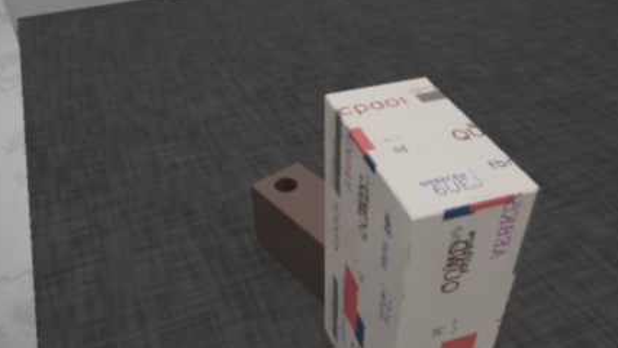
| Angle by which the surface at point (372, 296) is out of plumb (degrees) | 0 |
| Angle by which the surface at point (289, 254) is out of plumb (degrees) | 0 |
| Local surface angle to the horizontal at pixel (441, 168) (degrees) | 0 |
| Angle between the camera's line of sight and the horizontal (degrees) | 37 |
